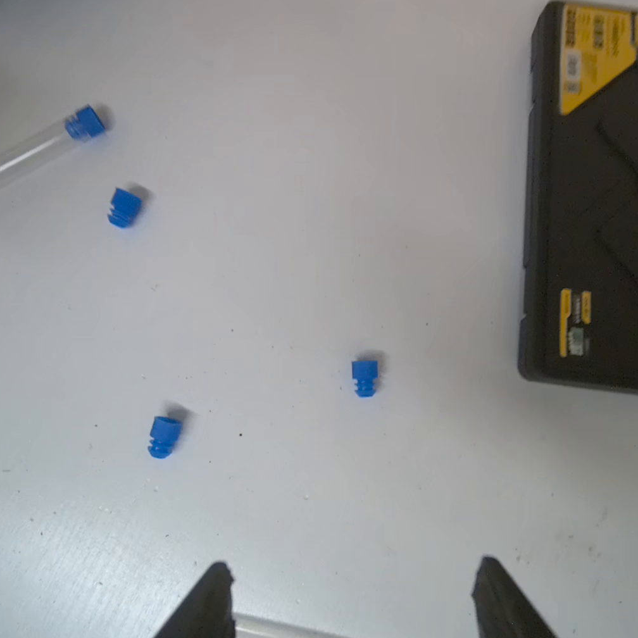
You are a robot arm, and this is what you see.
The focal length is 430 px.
Q: my fingertips and the small blue plastic stopper at pixel 126,204, less than 10 cm apart? Write 1 for yes and 0 for no.
A: 0
Q: I need to line up with the black case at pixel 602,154. How far sideways, in centimeters? No need to be exact.
A: Around 17 cm right.
Q: Give the along-axis distance from the fingertip plane to the black case. [centimeters] No need to be exact.
A: The black case is 24 cm ahead.
Q: Identify whether the end effector should move up or down in the wrist image to point at the black case.
A: Move the hand up.
